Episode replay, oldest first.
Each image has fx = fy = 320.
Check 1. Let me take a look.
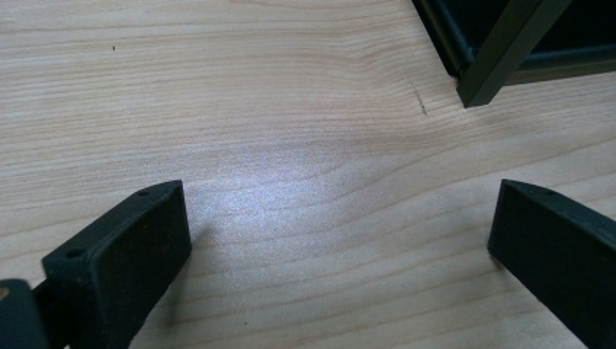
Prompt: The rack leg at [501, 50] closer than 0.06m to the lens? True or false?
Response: false

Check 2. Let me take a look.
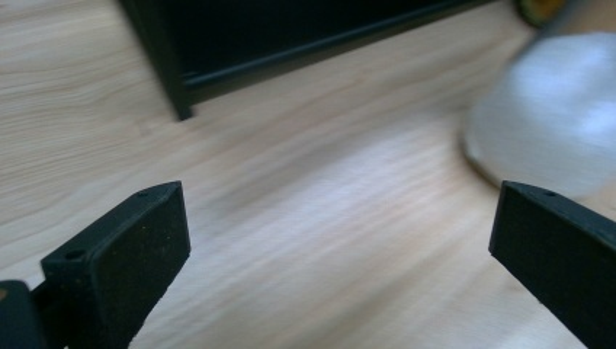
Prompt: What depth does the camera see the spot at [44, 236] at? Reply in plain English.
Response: Roughly 0.145m from the viewpoint.

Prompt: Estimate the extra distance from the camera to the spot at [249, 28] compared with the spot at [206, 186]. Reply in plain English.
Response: Just about 0.035m.

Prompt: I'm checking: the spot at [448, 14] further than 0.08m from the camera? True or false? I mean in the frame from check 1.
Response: true

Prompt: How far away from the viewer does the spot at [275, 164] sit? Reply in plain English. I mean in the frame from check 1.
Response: 0.143m, roughly.

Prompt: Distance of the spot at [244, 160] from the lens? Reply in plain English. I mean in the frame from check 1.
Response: I'd say 0.144m.

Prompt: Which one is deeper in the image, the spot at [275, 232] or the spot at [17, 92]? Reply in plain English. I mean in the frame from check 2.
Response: Farther: the spot at [17, 92]

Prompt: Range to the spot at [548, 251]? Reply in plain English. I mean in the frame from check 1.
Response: It's 0.079m away.

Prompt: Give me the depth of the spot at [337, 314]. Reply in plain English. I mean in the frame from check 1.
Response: About 0.117m.

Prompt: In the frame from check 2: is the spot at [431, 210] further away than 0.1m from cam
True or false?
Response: true

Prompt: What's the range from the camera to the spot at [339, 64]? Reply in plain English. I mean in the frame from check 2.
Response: Around 0.218m.

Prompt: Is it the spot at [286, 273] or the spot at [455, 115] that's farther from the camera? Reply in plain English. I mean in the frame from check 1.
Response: The spot at [455, 115] sits farther back.

